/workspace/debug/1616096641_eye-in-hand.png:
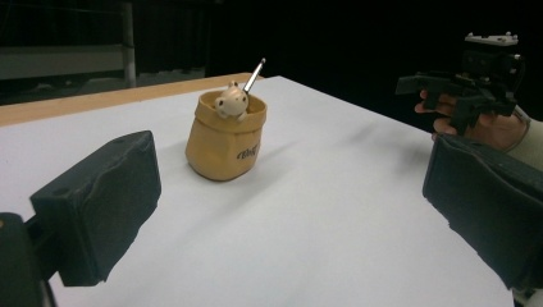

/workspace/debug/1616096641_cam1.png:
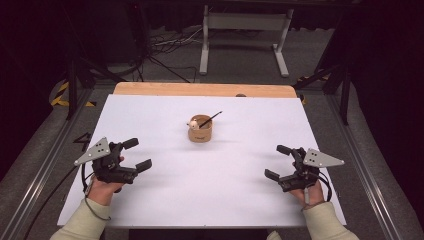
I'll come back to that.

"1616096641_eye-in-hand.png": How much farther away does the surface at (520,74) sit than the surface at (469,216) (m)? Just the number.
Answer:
0.303
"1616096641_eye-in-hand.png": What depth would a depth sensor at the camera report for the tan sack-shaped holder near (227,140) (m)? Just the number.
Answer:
0.277
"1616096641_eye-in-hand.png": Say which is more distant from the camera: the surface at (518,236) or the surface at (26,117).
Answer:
surface at (26,117)
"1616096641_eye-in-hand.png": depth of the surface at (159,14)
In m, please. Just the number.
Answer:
2.153
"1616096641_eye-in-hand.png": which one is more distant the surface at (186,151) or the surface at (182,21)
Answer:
surface at (182,21)
